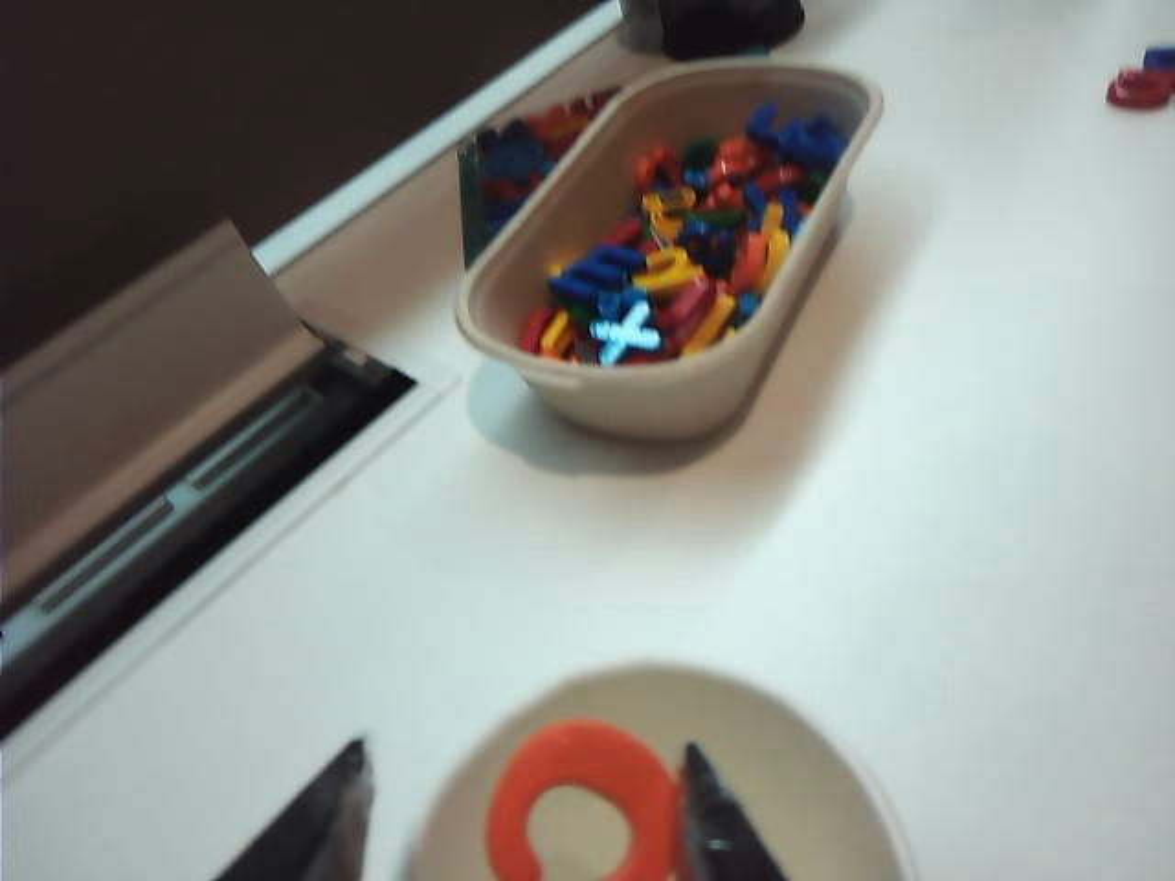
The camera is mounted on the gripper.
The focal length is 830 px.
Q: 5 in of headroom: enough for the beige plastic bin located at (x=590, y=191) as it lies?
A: yes
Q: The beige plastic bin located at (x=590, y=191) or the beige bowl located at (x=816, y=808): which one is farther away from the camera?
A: beige plastic bin
